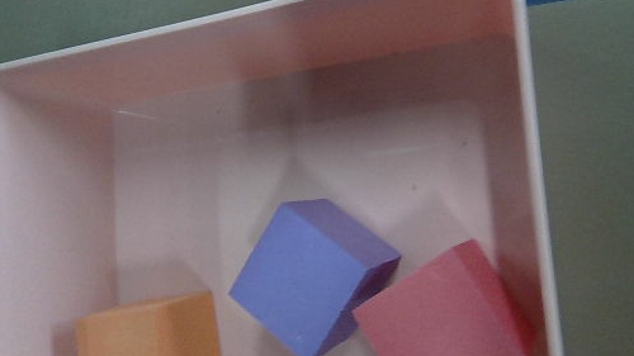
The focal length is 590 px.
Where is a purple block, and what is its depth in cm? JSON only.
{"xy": [316, 264], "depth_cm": 31.0}
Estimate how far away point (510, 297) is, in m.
0.321
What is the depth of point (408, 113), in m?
0.361
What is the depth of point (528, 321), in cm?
32.1
